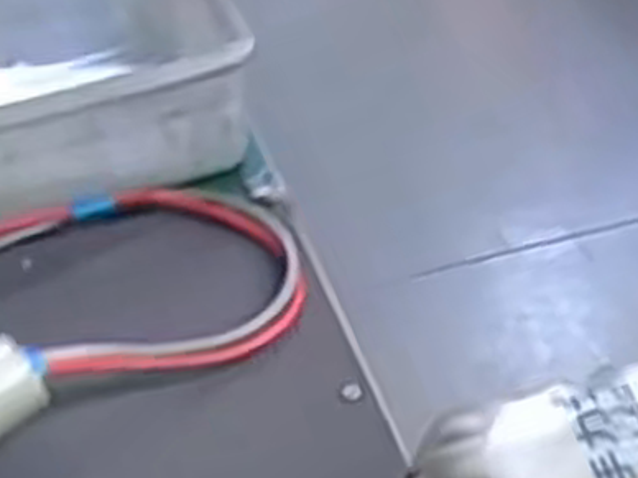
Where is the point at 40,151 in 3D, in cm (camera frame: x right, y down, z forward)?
(-12.3, -3.8, 56.1)

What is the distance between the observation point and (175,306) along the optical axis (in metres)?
0.568

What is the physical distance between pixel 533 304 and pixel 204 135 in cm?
115.0

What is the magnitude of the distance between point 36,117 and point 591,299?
4.160ft

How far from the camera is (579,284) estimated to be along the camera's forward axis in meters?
1.705

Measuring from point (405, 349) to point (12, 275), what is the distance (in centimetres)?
106.5

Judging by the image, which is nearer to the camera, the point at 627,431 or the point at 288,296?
the point at 627,431

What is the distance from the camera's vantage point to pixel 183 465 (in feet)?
1.512

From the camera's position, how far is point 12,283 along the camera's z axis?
55.6cm

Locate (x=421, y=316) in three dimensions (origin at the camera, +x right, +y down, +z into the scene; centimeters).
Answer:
(13.5, 10.2, 165.1)

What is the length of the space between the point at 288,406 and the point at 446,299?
3.932 feet

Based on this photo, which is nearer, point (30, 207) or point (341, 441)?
point (341, 441)

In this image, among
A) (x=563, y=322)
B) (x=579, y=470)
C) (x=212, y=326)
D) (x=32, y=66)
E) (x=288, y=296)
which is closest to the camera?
(x=579, y=470)

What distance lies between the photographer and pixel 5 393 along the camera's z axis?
0.442 metres

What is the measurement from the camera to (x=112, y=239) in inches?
22.43

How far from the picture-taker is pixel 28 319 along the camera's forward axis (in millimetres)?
562

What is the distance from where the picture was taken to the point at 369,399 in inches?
18.77

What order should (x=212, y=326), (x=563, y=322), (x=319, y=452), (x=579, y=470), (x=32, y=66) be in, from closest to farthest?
(x=579, y=470) → (x=319, y=452) → (x=212, y=326) → (x=32, y=66) → (x=563, y=322)

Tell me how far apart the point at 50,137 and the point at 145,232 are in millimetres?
59

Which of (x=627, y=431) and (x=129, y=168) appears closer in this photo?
(x=627, y=431)

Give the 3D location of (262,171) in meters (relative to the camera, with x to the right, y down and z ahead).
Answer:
(-0.027, -0.032, 0.607)

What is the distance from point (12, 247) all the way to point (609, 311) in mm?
1265

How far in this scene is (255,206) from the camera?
57.8cm
